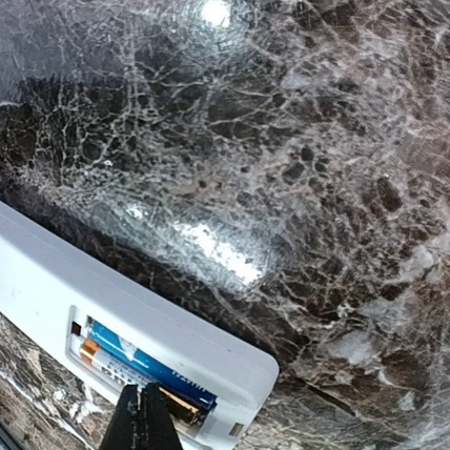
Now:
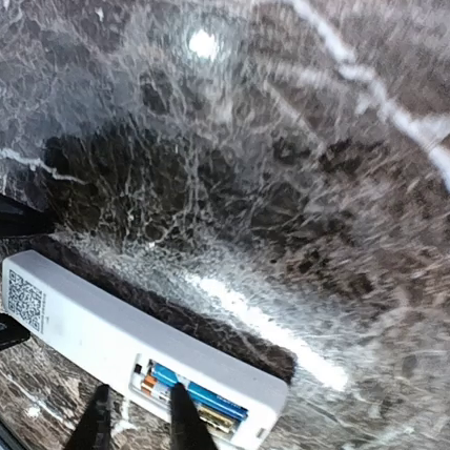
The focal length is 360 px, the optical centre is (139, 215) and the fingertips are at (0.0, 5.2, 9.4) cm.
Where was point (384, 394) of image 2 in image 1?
[421, 375]
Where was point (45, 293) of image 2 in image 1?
out of view
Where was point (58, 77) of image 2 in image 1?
out of view
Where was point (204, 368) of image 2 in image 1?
[155, 331]
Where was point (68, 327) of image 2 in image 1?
[1, 273]
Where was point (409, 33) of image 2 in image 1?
out of view
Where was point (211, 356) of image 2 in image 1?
[167, 314]
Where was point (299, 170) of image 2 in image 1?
[267, 31]
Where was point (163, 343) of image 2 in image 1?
[102, 295]
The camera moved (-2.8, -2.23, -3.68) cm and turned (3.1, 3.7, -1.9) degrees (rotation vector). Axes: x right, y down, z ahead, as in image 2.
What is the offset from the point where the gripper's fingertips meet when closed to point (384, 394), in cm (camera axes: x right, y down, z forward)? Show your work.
In image 1: (421, 375)
Lens distortion: too large to triangulate
Depth by eye ≈ 10.4 cm
Right of the camera ≈ 9.4 cm
Down from the camera ≈ 6.9 cm
From the fingertips = (right, down, depth) − fingertips = (9.4, 6.9, 10.4) − (0.0, 5.2, 9.4) = (9.4, 1.7, 1.0) cm
If I closed now, would that point be between the fingertips? no
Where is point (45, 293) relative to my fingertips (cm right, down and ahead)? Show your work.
In image 1: out of view, so can't triangulate
Depth by eye ≈ 16.3 cm
Right of the camera ≈ -4.4 cm
Down from the camera ≈ 3.7 cm
From the fingertips = (right, down, depth) − fingertips = (-4.4, 3.7, 16.3) − (0.0, 5.2, 9.4) = (-4.4, -1.5, 6.9) cm
If I closed now, would that point be between the fingertips? no
